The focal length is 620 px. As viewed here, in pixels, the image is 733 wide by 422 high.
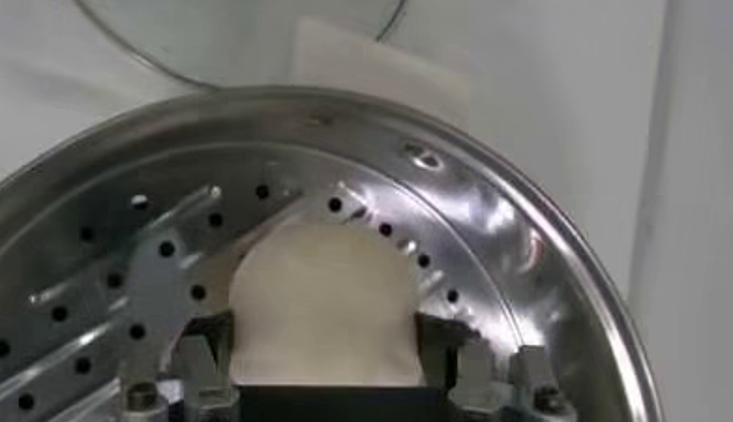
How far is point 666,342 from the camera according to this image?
502 mm

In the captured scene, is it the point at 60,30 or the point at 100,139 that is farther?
the point at 60,30

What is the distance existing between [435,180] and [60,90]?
0.843ft

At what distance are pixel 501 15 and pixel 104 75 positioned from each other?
316 millimetres

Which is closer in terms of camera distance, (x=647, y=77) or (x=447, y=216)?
(x=447, y=216)

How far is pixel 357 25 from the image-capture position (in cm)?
45.3

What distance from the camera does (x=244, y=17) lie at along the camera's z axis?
422 millimetres

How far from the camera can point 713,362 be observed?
0.463 metres

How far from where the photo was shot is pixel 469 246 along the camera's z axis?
0.952 feet

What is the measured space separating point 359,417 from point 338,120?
5.74 inches

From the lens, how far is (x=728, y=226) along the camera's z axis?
48.0 centimetres

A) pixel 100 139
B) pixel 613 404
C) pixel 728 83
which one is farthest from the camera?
pixel 728 83

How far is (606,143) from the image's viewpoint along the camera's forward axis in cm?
53.9

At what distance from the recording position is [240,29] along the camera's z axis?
42.0cm

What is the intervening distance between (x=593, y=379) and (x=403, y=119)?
5.32 inches

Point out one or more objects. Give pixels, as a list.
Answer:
- steamed baozi (323, 304)

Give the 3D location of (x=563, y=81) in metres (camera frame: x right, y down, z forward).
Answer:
(0.162, -0.108, 0.527)

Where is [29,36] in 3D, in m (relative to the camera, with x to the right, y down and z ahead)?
(-0.220, -0.113, 0.372)
